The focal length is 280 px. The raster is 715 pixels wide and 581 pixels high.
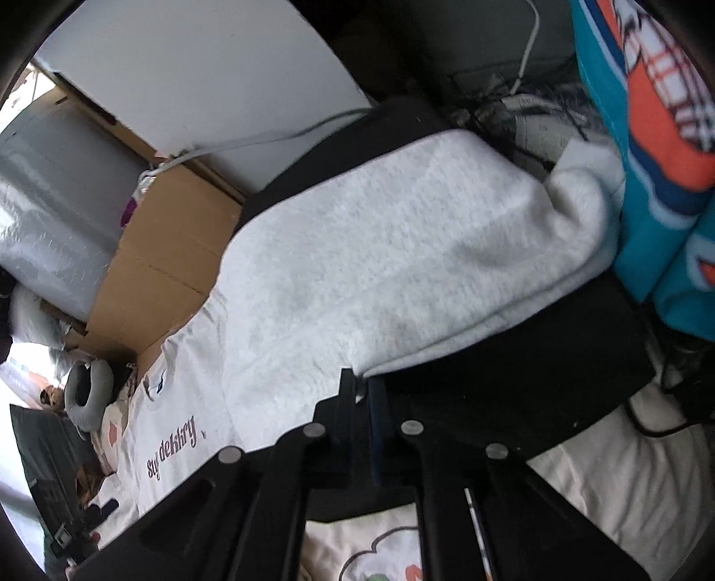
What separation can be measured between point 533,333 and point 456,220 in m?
0.080

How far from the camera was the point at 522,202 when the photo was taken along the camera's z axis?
12.7 cm

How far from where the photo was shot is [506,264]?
121 mm

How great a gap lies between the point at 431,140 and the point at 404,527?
0.973 feet

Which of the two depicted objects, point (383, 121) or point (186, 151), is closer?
point (383, 121)

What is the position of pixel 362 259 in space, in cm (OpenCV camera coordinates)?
(0.1, -2.9, 18.2)

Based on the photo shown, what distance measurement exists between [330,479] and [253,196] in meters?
0.335

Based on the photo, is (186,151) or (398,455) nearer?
(398,455)

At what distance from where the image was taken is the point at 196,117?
0.224 meters

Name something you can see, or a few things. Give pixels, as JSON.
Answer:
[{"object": "bed cover", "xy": [626, 482]}]

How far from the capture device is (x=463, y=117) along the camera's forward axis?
31.5 cm

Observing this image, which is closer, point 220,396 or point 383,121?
point 383,121

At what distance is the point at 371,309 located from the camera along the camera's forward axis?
0.155 meters

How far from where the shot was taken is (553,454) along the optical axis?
12.6cm

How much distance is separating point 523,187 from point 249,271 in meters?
0.234

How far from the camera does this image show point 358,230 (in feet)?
0.636

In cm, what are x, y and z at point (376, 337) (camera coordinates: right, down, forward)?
(0.8, 1.8, 14.0)

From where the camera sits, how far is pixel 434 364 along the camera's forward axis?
144 millimetres
